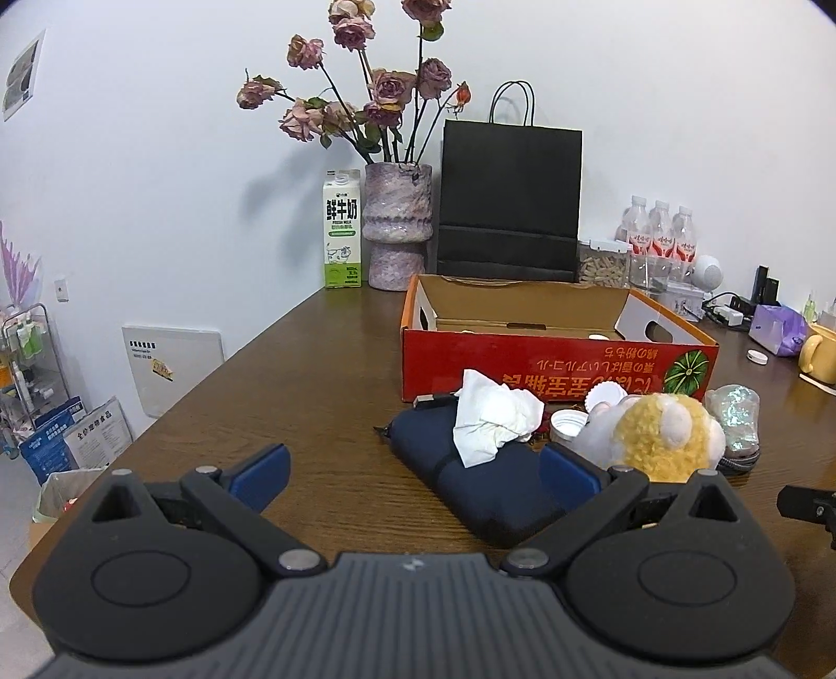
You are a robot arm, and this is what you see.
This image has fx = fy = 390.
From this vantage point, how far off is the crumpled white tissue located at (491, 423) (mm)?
243
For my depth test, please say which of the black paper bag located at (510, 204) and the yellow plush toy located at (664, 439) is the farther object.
black paper bag
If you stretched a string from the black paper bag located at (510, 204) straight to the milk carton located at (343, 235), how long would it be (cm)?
32.1
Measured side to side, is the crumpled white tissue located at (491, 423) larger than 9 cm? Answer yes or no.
no
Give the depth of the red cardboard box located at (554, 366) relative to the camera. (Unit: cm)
33.0
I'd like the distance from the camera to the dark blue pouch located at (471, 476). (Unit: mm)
227
